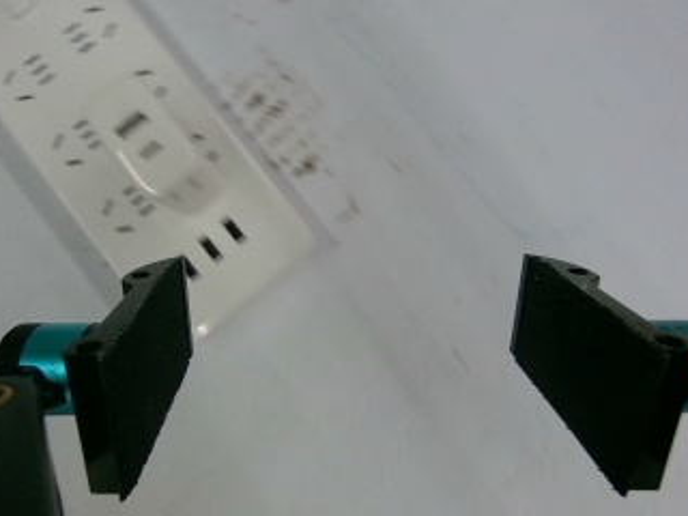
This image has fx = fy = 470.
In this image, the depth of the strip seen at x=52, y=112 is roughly 9 inches.
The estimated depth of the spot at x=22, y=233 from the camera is 9 inches.
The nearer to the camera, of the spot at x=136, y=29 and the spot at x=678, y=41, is the spot at x=136, y=29.
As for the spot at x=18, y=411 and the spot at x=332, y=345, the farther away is the spot at x=332, y=345.
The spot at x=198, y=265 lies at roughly 9 inches from the camera.
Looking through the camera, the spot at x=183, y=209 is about 9 inches away.
